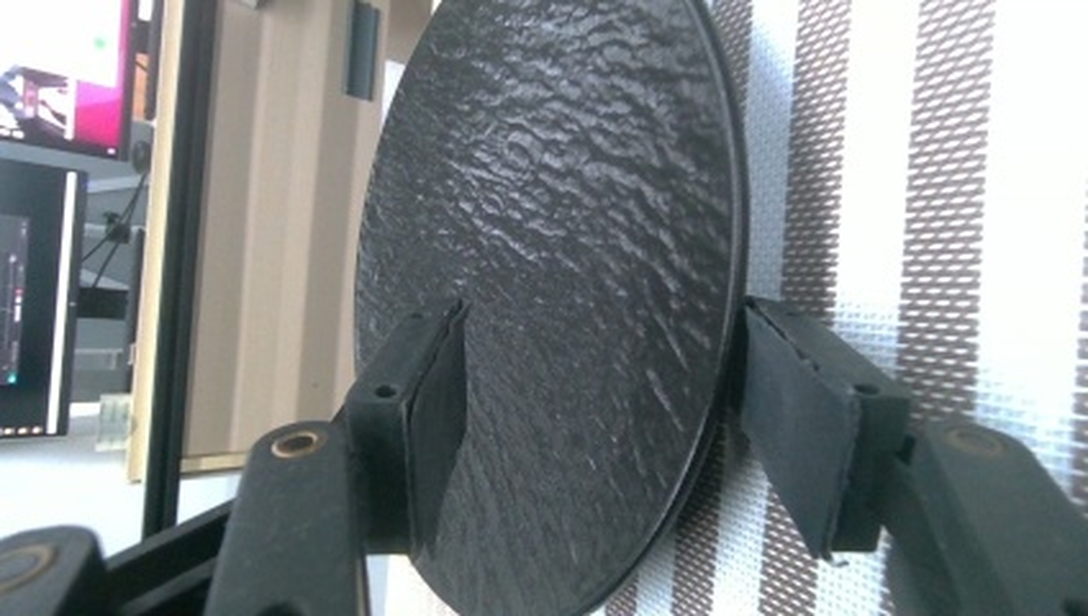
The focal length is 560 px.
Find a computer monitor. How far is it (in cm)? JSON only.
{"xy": [42, 191], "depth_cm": 121.3}
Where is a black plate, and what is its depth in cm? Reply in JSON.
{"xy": [552, 211], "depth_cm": 16.4}
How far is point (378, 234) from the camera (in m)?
0.25
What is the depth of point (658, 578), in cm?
13.4
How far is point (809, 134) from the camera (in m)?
0.11
